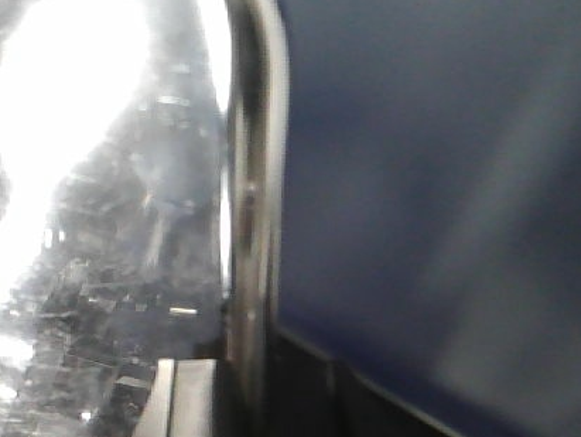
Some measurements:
**What is the Euclidean distance between the point at (x=397, y=337) and the point at (x=282, y=328), in millimetres? A rough figure will do. Spell it out.**
forty-one millimetres

**What is the Euclidean distance between the tray at (x=7, y=258) and the point at (x=133, y=84), in millimetres? A rough figure will do. Spell it out.**
forty-five millimetres

**What is the Euclidean distance between the point at (x=577, y=317) and the point at (x=123, y=166), in millimetres? A rough figure will do. Spell it out.**
one hundred seventy-eight millimetres

**What is the Euclidean distance between the point at (x=207, y=51) and the point at (x=85, y=156), in millimetres? A rough figure will do. Spell it out.**
thirty millimetres

**Say which is more distant from the camera: the point at (x=397, y=337) or the tray at (x=7, y=258).**
the point at (x=397, y=337)

**Determine whether the point at (x=85, y=156) is positioned at a distance of less than 310 millimetres from the camera. Answer yes or no.**
yes

**Camera distance of the point at (x=282, y=328), in millimetres? A rough figure will do. Spell it out.**
two hundred fifty millimetres

